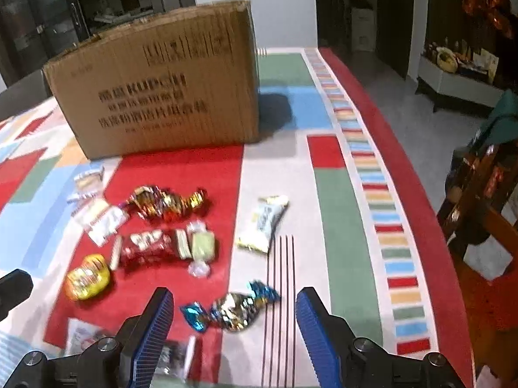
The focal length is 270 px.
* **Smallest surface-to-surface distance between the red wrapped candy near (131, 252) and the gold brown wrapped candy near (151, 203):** 0.015 metres
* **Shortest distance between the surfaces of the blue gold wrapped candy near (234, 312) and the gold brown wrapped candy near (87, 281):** 0.072 metres
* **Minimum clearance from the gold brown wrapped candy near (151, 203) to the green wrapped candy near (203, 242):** 0.026 metres
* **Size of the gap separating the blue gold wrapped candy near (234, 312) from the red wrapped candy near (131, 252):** 0.043 metres
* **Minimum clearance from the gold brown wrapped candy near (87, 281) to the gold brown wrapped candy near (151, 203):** 0.051 metres
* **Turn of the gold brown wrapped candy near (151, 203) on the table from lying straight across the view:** 5 degrees
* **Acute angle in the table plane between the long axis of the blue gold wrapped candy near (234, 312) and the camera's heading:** 71 degrees
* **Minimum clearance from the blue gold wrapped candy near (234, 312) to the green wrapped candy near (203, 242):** 0.037 metres
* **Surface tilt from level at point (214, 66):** 89 degrees
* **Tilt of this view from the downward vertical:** 45 degrees
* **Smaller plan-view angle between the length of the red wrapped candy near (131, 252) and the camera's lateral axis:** 13 degrees
